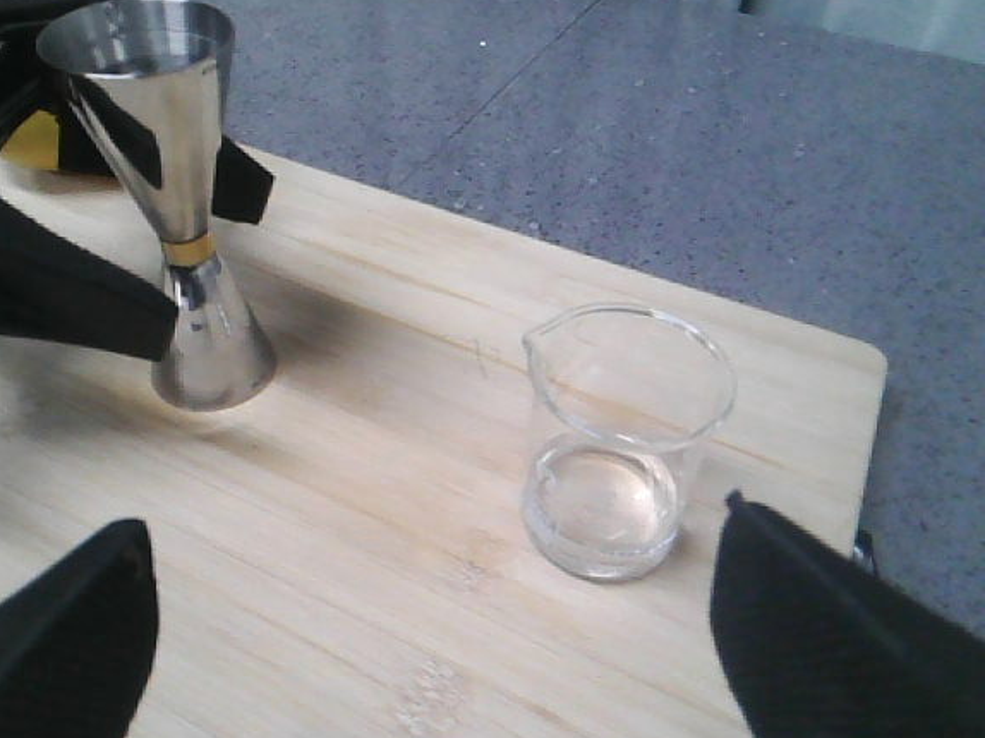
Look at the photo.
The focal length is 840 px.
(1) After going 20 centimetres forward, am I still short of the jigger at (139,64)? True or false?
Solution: False.
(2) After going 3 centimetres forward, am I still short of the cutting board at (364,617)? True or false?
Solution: True.
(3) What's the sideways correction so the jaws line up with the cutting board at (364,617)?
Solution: Left: 2.0 centimetres.
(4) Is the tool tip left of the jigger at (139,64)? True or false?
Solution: False.
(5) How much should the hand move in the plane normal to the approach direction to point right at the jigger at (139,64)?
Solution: Left: 7.5 centimetres; up: 6.2 centimetres.
